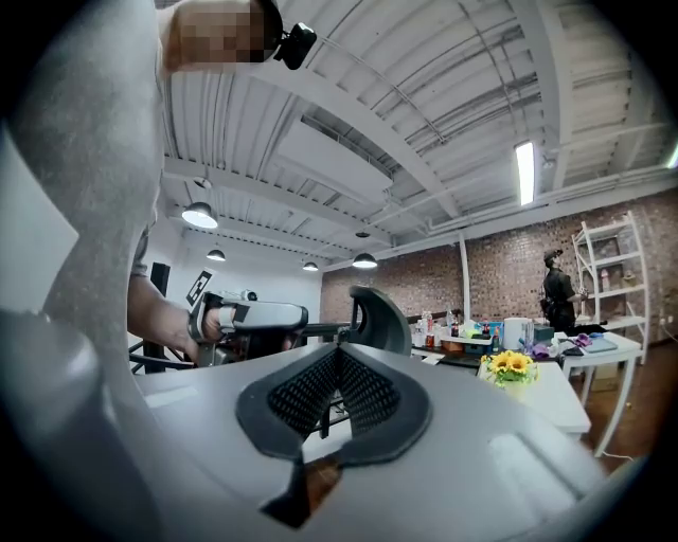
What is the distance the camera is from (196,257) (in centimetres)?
422.2

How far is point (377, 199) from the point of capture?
2389 millimetres

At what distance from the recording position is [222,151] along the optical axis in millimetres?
1705

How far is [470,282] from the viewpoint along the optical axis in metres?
2.664

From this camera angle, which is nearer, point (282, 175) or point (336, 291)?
point (282, 175)

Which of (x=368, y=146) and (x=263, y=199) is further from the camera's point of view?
(x=263, y=199)

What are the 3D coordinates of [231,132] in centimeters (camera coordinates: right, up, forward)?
(-138.5, 171.1, 144.3)

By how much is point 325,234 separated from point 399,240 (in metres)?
2.153

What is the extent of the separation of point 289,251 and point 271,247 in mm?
716

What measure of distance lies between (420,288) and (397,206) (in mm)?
2012

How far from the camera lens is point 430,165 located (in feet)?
6.291

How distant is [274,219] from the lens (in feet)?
12.606

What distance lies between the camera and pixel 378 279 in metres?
4.655

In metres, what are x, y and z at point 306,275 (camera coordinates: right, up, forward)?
(-1.361, -0.363, 6.407)

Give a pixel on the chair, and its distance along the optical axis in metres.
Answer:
(379,321), 0.332 metres

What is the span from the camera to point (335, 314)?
6.060 meters

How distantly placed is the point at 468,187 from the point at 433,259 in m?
1.706

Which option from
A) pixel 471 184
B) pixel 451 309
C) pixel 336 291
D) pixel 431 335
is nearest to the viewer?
pixel 431 335
